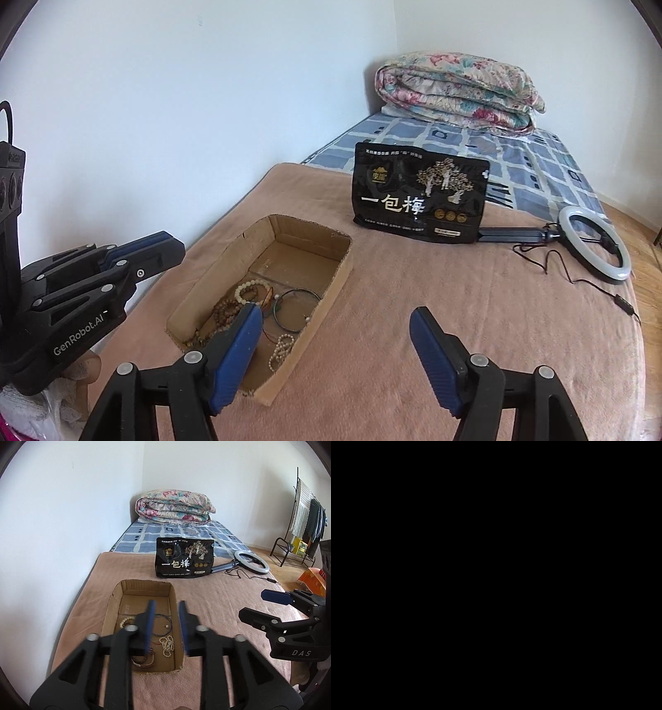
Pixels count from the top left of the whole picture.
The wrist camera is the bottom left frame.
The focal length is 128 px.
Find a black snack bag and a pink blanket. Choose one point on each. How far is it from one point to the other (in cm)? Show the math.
Black snack bag: pixel (184, 558), depth ≈ 48.6 cm
Pink blanket: pixel (217, 598), depth ≈ 42.6 cm
Gap across the image ≈ 18.6 cm
Depth gap = 48.6 - 42.6 = 6.0 cm
Total distance = √(gap across the image² + depth gap²) = √(18.6² + 6.0²) = 19.5 cm
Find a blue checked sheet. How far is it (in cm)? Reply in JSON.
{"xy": [145, 538], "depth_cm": 83.0}
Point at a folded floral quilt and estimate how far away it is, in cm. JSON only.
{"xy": [175, 508], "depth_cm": 105.1}
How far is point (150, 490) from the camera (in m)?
1.334
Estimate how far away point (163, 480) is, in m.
1.257
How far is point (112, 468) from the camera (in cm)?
50.4
